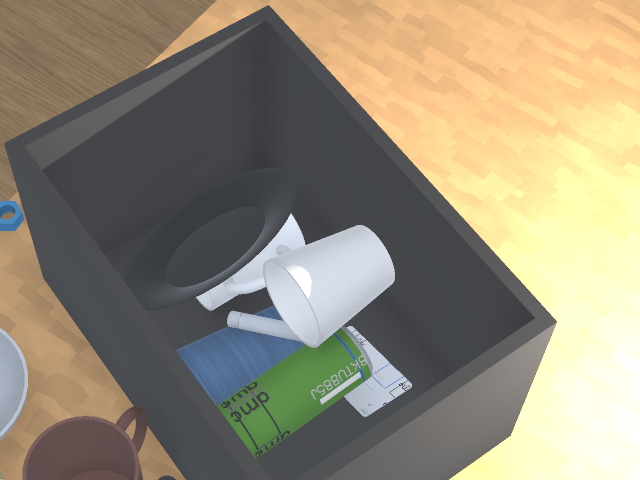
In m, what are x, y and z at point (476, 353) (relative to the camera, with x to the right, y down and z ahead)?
(0.133, 0.097, 1.114)

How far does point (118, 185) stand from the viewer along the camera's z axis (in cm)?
118.0

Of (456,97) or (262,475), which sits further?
(456,97)

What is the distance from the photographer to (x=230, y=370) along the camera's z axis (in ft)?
3.638

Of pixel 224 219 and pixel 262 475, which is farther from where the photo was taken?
pixel 224 219

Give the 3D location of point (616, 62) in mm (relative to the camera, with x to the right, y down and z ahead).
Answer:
(318, -190, 1403)

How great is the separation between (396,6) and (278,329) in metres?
0.474

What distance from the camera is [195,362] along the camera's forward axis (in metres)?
1.107

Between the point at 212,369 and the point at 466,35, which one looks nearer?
the point at 212,369

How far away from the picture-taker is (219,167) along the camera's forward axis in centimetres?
126.7

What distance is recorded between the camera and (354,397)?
3.645ft

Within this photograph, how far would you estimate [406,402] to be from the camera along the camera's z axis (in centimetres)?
118.4

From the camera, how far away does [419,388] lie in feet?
3.911

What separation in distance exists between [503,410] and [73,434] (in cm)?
35.5

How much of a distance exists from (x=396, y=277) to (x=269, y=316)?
0.402ft

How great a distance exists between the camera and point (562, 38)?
1418 mm

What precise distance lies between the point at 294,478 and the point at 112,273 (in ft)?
0.892
